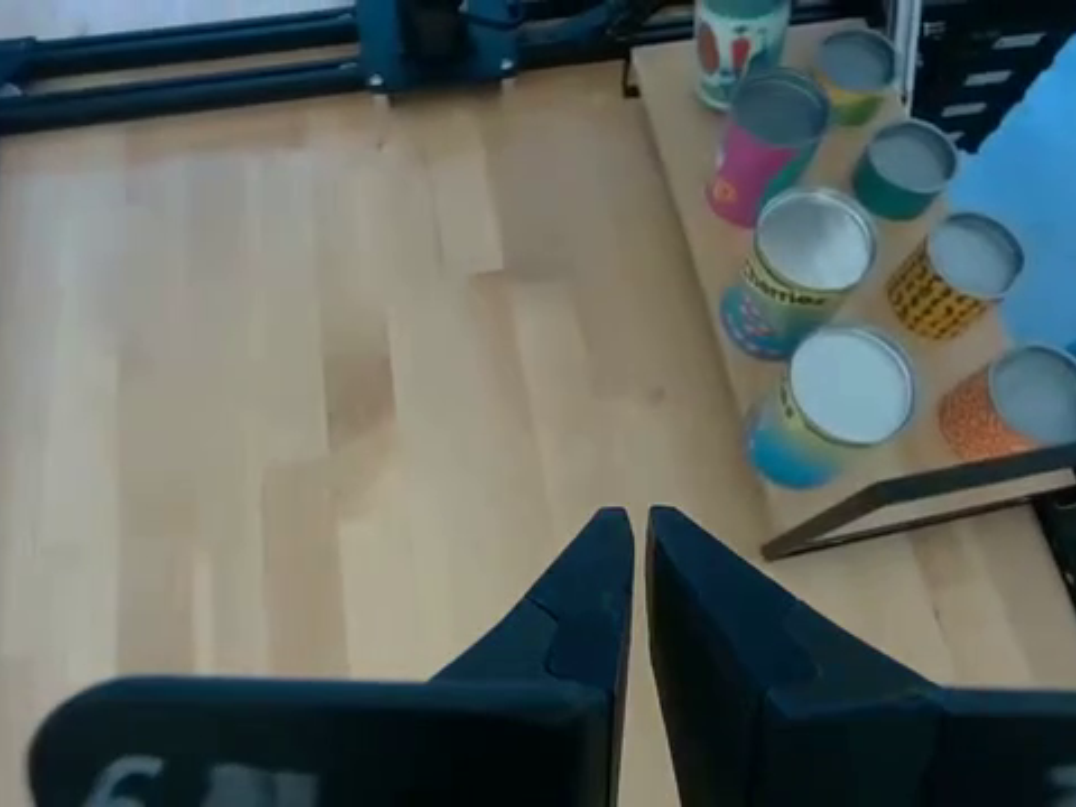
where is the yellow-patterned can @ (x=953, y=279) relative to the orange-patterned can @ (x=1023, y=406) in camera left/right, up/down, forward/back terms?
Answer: Left: 0.024m, then up: 0.079m, then forward: 0.030m
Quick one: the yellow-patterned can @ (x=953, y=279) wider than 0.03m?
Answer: Yes
